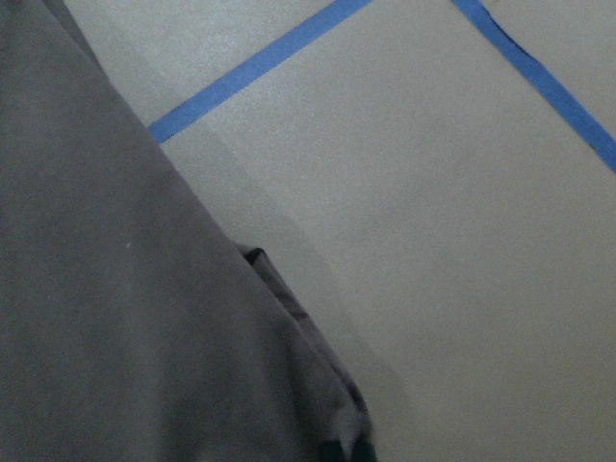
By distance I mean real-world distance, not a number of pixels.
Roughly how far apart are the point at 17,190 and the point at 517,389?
21.0 centimetres

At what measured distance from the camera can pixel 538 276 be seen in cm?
17.0

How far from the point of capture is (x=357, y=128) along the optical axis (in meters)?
0.186

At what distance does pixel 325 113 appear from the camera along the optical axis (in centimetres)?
18.8

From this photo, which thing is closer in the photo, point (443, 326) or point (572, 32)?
point (443, 326)

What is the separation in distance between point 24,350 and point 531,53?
239mm

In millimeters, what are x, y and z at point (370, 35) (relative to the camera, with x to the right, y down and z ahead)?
(27, -85, 195)

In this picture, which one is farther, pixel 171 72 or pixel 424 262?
pixel 171 72

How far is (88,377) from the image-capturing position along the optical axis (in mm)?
166

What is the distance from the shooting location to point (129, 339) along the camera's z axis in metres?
0.167

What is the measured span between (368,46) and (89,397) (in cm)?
18.0

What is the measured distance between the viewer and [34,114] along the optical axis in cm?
18.6

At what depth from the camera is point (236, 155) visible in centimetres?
18.6

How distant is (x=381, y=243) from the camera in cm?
17.6

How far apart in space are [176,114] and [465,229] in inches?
5.09

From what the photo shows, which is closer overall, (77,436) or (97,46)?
(77,436)

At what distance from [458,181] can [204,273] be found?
10.7 centimetres

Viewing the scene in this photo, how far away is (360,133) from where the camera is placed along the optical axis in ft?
0.610

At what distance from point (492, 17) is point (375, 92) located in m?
0.063

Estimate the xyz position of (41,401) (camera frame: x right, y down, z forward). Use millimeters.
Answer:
(-100, 65, 166)

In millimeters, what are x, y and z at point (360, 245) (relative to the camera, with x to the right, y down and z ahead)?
(20, 6, 176)
